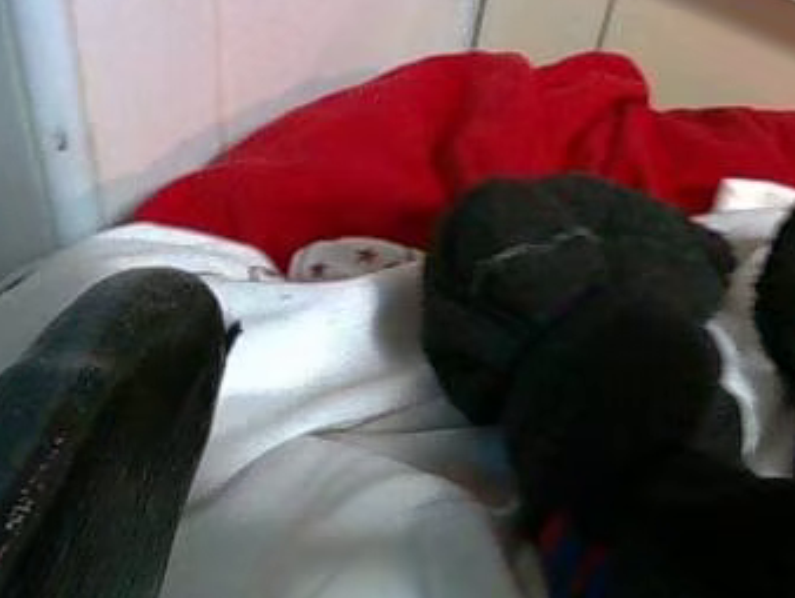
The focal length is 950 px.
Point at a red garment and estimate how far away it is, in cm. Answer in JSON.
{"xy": [368, 161], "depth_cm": 26.5}
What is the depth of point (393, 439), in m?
0.166
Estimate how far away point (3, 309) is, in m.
0.202
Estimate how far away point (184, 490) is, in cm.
9.7
